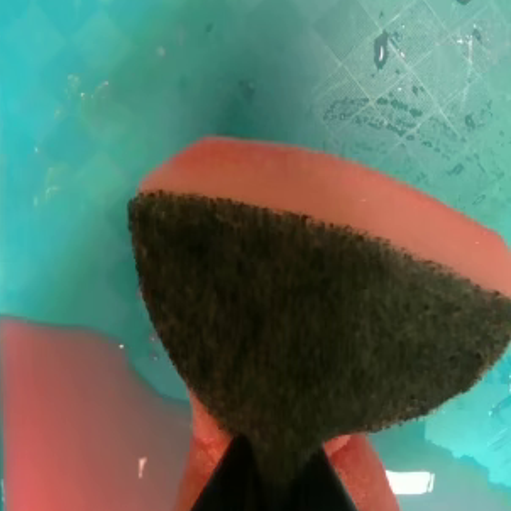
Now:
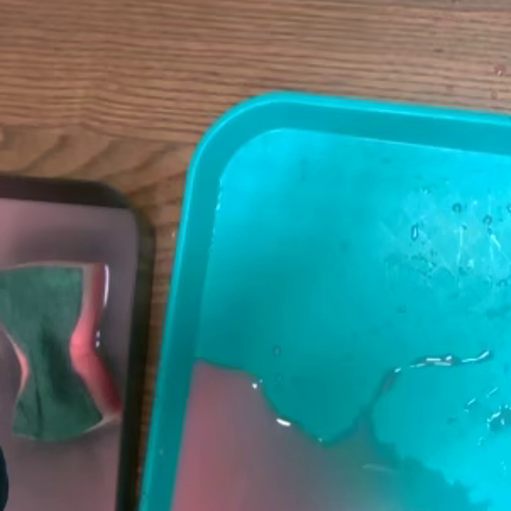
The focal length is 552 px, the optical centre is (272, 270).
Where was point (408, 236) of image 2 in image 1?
[369, 58]
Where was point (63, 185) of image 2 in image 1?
out of view
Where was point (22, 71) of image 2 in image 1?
out of view
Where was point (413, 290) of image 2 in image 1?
[381, 164]
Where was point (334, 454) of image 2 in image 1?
hidden
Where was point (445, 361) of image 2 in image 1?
hidden
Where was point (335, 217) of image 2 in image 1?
[225, 29]
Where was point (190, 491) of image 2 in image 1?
out of view
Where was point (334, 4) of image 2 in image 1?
out of view
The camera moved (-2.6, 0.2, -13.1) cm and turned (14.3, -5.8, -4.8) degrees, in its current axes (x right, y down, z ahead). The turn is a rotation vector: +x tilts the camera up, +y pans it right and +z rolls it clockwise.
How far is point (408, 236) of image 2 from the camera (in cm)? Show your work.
Match in image 1: (369, 58)
Lens distortion: small
Without the rotation = (369, 58) rotated by (-14.3, 5.8, 4.8) degrees = (432, 213)
Disparity in x = 432 − 408 = 24 px
Pixels from centre = 432 − 272 = 160 px
Depth = (focal length × move right − pixels from centre × move ahead) / disparity = (552 × (-2.6) − 160 × (-13.1)) / 24 = (-1435.2 − (-2096)) / 24 = 660.8 / 24 = 27.5 cm
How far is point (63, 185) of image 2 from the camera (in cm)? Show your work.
Match in image 1: out of view, so can't triangulate
Depth ≈ 30.1 cm
